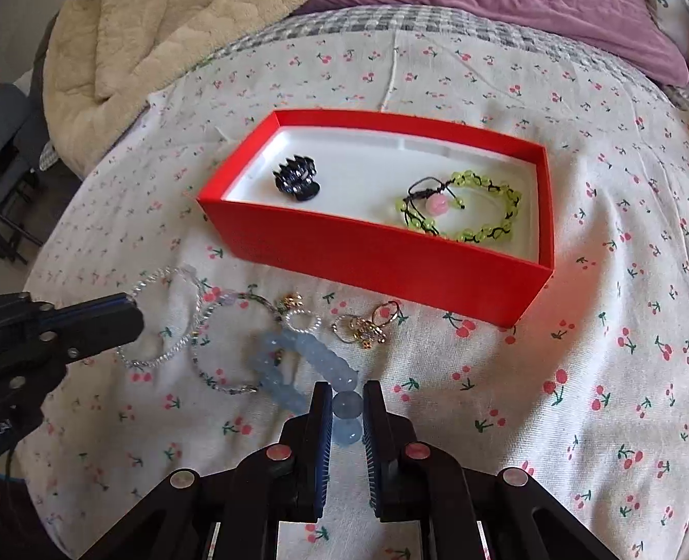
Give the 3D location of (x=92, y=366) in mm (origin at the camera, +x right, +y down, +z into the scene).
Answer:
(-196, 61, 182)

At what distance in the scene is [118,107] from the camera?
0.414 metres

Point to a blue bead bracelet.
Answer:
(295,354)

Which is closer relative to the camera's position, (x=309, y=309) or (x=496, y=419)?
(x=496, y=419)

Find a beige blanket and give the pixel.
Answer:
(151,31)

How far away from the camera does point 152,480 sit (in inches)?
5.16

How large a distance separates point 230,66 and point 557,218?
1.407ft

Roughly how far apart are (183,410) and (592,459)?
0.227 m

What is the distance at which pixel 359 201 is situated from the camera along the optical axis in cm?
16.7

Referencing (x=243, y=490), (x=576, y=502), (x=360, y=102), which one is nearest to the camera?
(x=243, y=490)

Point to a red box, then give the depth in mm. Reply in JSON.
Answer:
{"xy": [388, 262], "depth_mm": 147}

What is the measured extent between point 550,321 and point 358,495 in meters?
0.135

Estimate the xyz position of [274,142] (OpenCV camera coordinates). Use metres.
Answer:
(-0.048, -0.095, 0.200)

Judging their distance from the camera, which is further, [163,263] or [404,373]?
[163,263]

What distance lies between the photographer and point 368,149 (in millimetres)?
187

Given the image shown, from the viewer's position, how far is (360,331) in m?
0.165

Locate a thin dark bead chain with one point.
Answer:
(224,354)

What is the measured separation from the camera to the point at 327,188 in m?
0.177

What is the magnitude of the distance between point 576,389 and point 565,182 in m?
0.147

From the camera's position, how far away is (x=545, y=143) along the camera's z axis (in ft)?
0.667

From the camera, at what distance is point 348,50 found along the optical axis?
301 mm

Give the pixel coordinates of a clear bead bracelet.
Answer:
[161, 319]

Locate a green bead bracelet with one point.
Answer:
(476, 205)
